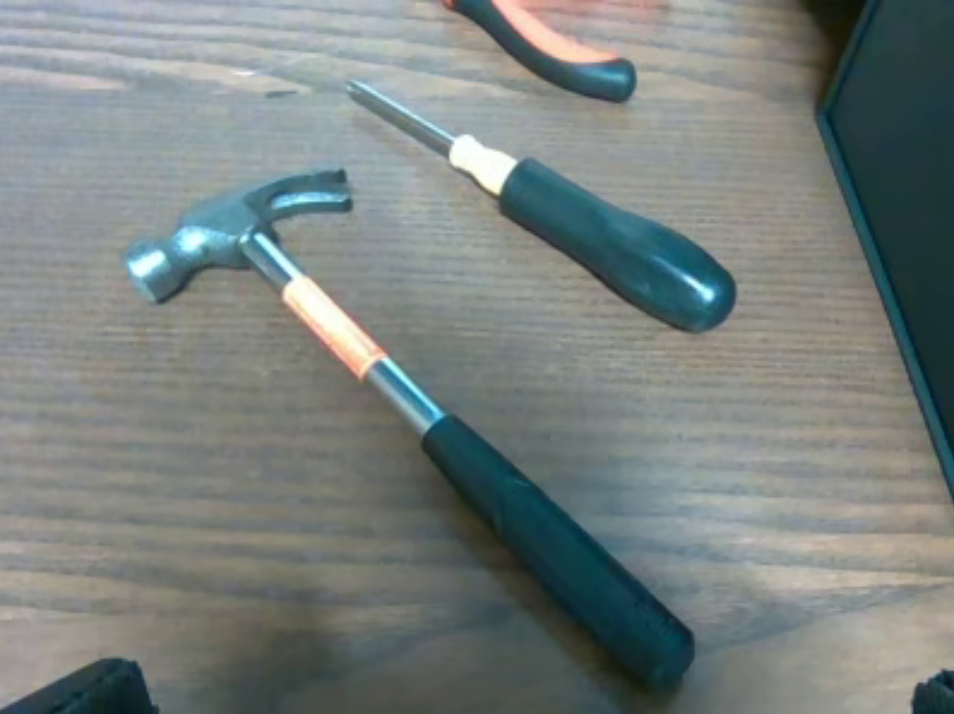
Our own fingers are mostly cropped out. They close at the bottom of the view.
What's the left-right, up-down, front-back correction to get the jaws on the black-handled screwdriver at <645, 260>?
0.031 m to the right, then 0.020 m up, then 0.147 m forward
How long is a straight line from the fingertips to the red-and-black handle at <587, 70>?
approximately 0.232 m
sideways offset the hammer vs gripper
0.086 m to the left
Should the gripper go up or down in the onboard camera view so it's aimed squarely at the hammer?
up
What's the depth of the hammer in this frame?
approximately 0.216 m
